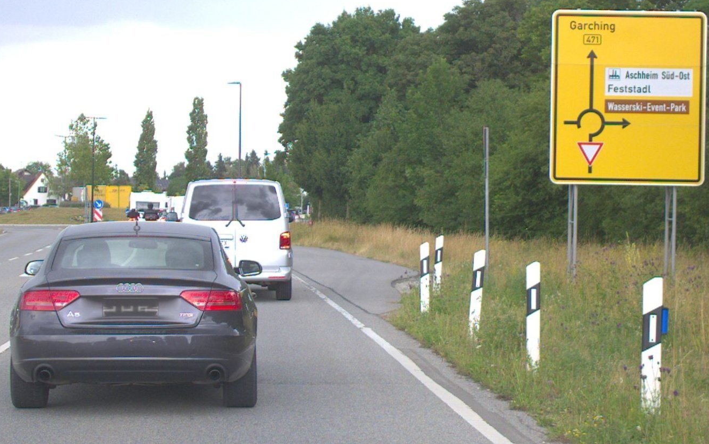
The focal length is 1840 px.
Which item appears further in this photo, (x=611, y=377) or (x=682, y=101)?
(x=682, y=101)

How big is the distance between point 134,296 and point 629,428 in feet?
11.9

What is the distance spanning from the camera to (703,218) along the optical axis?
1853 inches

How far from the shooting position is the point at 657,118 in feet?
103

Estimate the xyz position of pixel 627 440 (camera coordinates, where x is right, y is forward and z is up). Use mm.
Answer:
(1624, 10977, -1290)

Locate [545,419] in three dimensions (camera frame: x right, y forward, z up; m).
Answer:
(1.38, 13.28, -1.41)

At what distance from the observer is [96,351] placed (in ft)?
41.3

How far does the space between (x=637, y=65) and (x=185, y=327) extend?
19.8 metres

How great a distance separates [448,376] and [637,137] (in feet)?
50.3

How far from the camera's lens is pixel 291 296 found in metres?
30.4

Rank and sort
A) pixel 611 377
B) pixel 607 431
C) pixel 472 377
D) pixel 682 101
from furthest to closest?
pixel 682 101, pixel 472 377, pixel 611 377, pixel 607 431

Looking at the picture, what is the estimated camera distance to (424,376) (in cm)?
1669

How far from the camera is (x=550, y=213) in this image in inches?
2439

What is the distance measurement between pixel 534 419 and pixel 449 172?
195 feet

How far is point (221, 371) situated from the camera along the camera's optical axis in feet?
41.6

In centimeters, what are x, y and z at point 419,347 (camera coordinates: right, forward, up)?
(70, 1999, -135)

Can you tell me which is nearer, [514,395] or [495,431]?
[495,431]

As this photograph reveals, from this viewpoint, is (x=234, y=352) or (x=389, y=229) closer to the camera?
(x=234, y=352)

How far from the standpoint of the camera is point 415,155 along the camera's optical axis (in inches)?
3066

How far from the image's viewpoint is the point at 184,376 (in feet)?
41.4

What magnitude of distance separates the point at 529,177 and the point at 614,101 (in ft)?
99.0

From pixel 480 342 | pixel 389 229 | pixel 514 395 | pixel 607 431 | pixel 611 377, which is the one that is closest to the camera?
pixel 607 431

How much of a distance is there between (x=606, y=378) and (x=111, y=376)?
4889 millimetres
